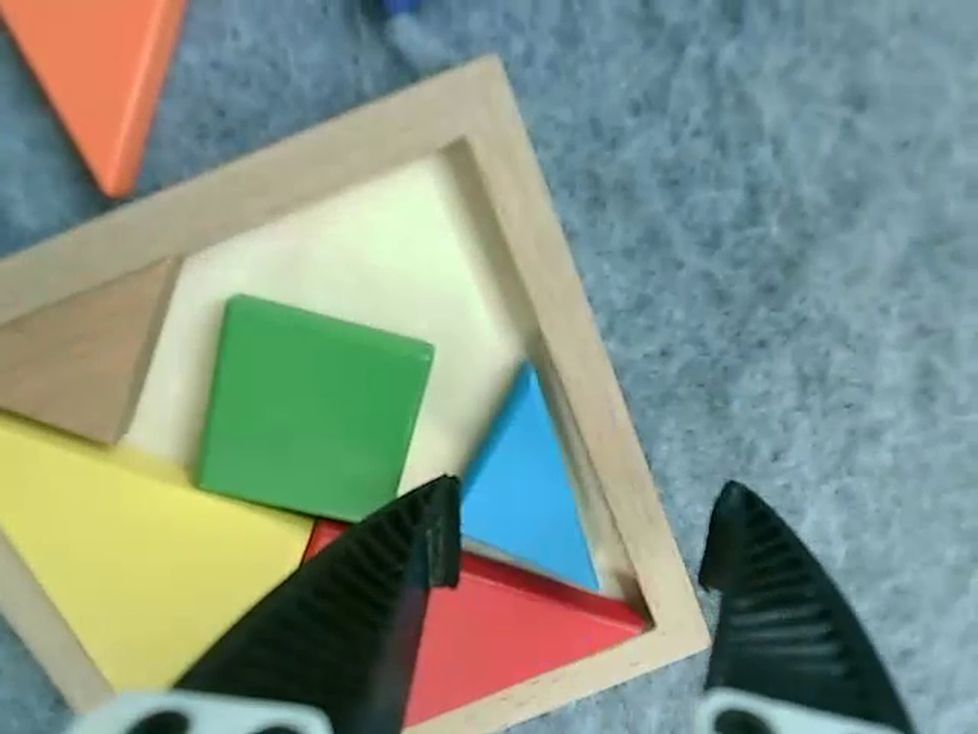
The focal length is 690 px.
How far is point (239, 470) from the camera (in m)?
0.120
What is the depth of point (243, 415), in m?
0.117
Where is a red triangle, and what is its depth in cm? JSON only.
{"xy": [511, 626], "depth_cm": 13.5}
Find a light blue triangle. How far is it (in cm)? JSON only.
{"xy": [517, 508], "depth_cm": 13.1}
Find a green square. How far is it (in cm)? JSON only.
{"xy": [317, 393], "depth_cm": 11.7}
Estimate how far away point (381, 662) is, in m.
0.083
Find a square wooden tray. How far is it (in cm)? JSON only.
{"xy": [453, 126], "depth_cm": 10.9}
